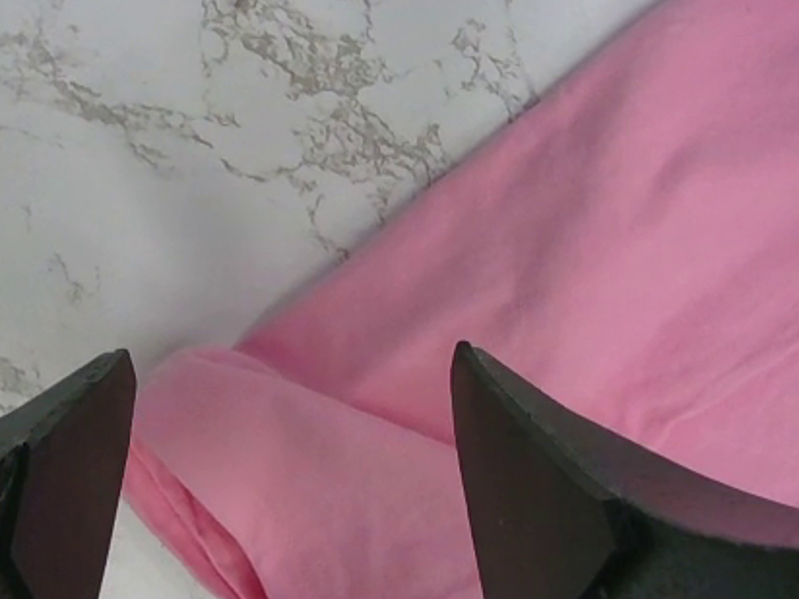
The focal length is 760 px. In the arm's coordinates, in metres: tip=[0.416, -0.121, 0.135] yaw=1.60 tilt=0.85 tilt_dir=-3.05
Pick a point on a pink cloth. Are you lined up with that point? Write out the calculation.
Pink cloth: at (675, 247)
Spot straight below the gripper: (315, 318)
Error right in the picture ≈ 0.120 m
Error up in the picture ≈ 0.023 m
Picture right, in the arm's axes = (cos(yaw), sin(yaw)) = (cos(1.60), sin(1.60)) = (-0.029, 1.000)
Picture up, in the arm's axes = (-sin(yaw), cos(yaw)) = (-1.000, -0.029)
Move = error right × picture right + error up × picture up = 0.120 × (-0.029, 1.000) + 0.023 × (-1.000, -0.029) = (-0.026, 0.119) m
Target = tip + move = (0.416, -0.121) + (-0.026, 0.119) = (0.390, -0.002) m
Length of the move = √((-0.026)² + 0.119²) = 0.122 m
Lined up (within 0.02 m)? 0.122 ≥ 0.02, so no
